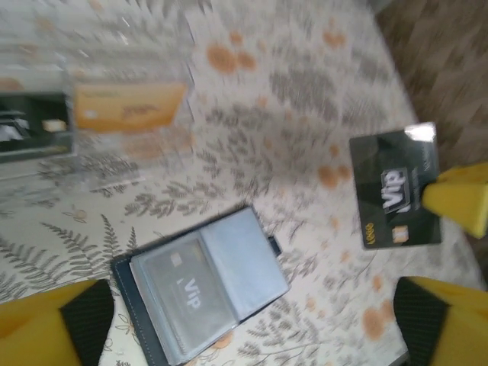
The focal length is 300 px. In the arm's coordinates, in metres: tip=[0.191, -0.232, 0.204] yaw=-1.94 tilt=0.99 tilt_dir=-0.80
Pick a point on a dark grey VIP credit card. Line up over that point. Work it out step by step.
Dark grey VIP credit card: pixel (395, 163)
Going straight down, the gripper lands at: (126, 305)
Error right in the image: about 0.128 m
Error up in the image: about 0.087 m
Image right, in the arm's axes = (cos(yaw), sin(yaw)) = (cos(-1.94), sin(-1.94)) = (-0.361, -0.933)
Image up, in the arm's axes = (-sin(yaw), cos(yaw)) = (0.933, -0.361)
Move = error right * image right + error up * image up = 0.128 * (-0.361, -0.933) + 0.087 * (0.933, -0.361) = (0.035, -0.151) m
New position = tip + move = (0.191, -0.232) + (0.035, -0.151) = (0.226, -0.383) m
Distance to move = sqrt(0.035^2 + (-0.151)^2) = 0.155 m
Lined up before the move (within 0.02 m)? 0.155 >= 0.02, so no
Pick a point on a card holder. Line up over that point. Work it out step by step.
Card holder: pixel (242, 309)
Going straight down, the gripper lands at: (126, 305)
Error right in the image: about 0.105 m
Error up in the image: about -0.002 m
Image right, in the arm's axes = (cos(yaw), sin(yaw)) = (cos(-1.94), sin(-1.94)) = (-0.361, -0.933)
Image up, in the arm's axes = (-sin(yaw), cos(yaw)) = (0.933, -0.361)
Move = error right * image right + error up * image up = 0.105 * (-0.361, -0.933) + (-0.002) * (0.933, -0.361) = (-0.040, -0.097) m
New position = tip + move = (0.191, -0.232) + (-0.040, -0.097) = (0.151, -0.329) m
Distance to move = sqrt((-0.040)^2 + (-0.097)^2) = 0.105 m
Lined up before the move (within 0.02 m)? 0.105 >= 0.02, so no
